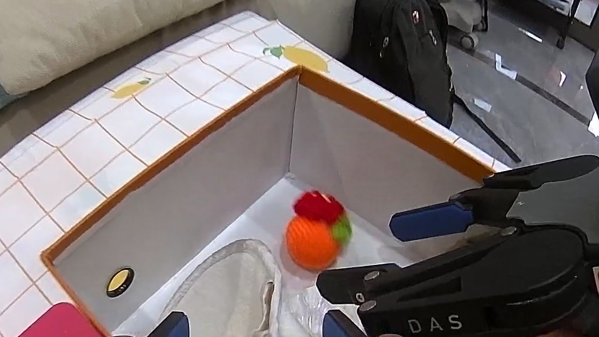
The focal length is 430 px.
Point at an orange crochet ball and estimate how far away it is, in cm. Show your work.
Location: (312, 246)
Opposite edges: (285, 238), (338, 251)
Span in the image = sqrt((338 - 285)**2 + (251 - 238)**2) = 55 px
True span ~ 3.7 cm
Distance from the camera = focal length * true span / span in the image = 430 * 3.7 / 55 = 28.9 cm
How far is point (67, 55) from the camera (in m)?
0.41
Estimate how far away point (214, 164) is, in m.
0.27
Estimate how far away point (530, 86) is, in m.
1.14
